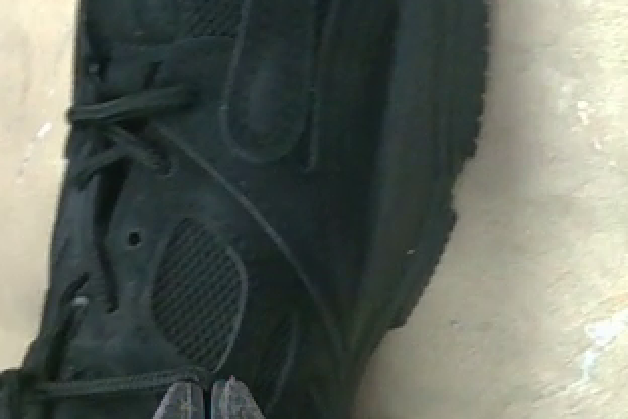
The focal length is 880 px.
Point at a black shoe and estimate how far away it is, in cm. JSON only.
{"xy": [280, 23], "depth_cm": 17.0}
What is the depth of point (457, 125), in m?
0.199
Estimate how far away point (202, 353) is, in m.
0.172
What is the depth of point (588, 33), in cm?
19.0
